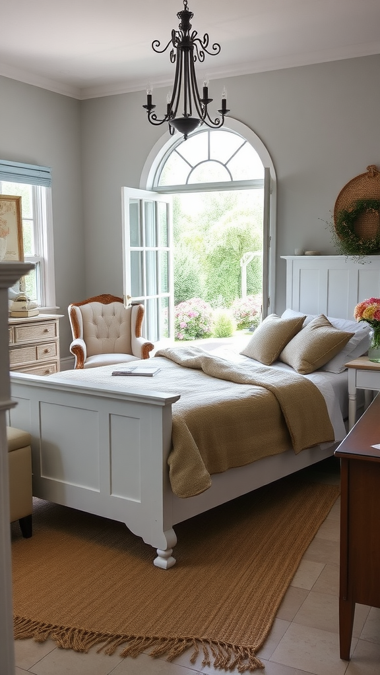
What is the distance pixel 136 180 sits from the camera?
19.3ft

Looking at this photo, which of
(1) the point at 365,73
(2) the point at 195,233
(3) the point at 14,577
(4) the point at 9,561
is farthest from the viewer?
(2) the point at 195,233

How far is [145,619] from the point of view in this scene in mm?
2281

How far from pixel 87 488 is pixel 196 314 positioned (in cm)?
694

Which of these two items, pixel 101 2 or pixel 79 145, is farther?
pixel 79 145

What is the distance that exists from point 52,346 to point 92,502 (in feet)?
8.31

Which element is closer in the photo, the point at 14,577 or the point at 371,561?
the point at 371,561

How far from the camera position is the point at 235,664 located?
2.03 meters

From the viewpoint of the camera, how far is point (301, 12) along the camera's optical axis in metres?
4.03

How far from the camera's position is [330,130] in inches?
192

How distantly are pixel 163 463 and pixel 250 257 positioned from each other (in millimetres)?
7942

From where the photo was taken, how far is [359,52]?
469 centimetres

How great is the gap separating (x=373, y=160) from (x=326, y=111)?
565 millimetres

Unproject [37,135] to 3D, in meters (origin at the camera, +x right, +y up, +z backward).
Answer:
(-1.40, 1.85, -5.62)

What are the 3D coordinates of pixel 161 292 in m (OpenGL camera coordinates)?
(-0.28, 0.45, -6.04)

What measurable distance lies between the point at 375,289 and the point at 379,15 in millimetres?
1874

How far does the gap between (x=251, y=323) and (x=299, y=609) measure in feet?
25.0

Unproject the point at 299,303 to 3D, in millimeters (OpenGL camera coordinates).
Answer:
(888, 276, -4988)

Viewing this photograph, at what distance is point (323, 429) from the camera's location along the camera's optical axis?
353 cm

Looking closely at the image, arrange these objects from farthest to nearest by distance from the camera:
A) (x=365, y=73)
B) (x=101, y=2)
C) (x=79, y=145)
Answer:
(x=79, y=145), (x=365, y=73), (x=101, y=2)

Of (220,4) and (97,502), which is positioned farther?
(220,4)

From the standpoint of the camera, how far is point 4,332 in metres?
1.34

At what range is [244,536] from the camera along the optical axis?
302 centimetres
